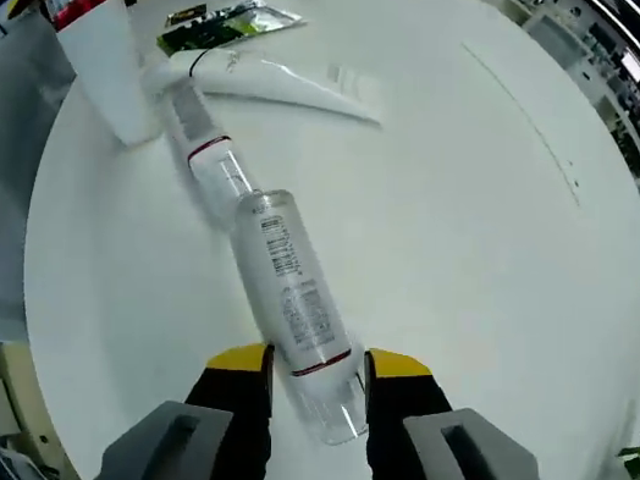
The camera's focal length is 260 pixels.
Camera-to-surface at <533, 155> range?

197 mm

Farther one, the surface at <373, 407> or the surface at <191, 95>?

The surface at <191, 95>

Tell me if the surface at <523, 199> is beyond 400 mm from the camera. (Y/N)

N

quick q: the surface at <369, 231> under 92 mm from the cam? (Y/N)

N

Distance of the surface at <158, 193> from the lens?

145 mm

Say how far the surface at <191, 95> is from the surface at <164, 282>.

120 mm

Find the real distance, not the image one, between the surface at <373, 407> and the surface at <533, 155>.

286 mm

